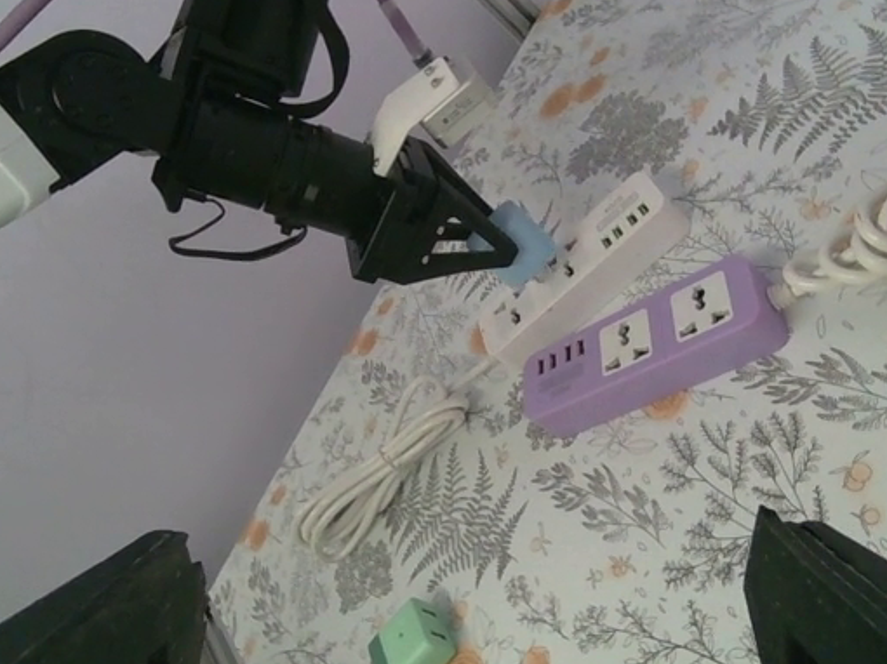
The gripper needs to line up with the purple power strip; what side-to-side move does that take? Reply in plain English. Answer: From here, 0.112 meters right.
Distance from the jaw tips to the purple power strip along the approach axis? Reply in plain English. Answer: Approx. 0.284 meters.
